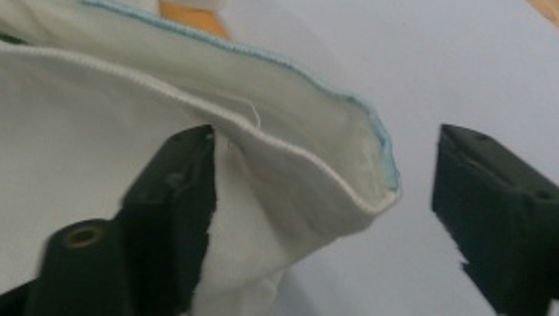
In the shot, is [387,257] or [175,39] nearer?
[175,39]

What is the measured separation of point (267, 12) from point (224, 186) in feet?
0.567

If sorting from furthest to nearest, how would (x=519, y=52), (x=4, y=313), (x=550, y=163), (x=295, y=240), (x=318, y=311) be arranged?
1. (x=519, y=52)
2. (x=550, y=163)
3. (x=318, y=311)
4. (x=295, y=240)
5. (x=4, y=313)

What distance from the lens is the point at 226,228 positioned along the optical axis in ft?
0.352

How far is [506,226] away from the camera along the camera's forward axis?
0.240 feet

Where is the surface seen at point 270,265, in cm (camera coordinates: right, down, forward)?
(-0.2, 3.1, 12.1)

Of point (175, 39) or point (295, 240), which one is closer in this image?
point (175, 39)

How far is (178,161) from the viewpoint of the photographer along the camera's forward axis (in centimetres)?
8.0

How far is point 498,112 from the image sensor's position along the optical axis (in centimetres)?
22.5

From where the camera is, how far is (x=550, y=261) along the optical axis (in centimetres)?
7.1

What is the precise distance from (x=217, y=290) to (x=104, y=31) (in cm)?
6.6

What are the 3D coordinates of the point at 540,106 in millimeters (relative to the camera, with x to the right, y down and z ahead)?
(147, -29, 227)

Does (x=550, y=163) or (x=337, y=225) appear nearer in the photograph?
(x=337, y=225)

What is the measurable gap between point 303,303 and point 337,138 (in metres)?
0.108

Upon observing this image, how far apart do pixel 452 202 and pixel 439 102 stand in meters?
0.148

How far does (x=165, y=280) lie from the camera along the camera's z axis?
7.1 cm

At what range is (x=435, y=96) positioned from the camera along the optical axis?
227 millimetres

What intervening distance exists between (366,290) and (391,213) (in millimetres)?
38

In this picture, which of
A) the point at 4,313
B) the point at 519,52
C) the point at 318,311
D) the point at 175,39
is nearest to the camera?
the point at 4,313

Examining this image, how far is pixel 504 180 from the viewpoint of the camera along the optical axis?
0.245 feet

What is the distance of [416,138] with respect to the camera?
216 mm

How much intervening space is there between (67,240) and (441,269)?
0.556ft

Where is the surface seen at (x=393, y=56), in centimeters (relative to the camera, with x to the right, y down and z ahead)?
(6.6, -5.9, 23.7)
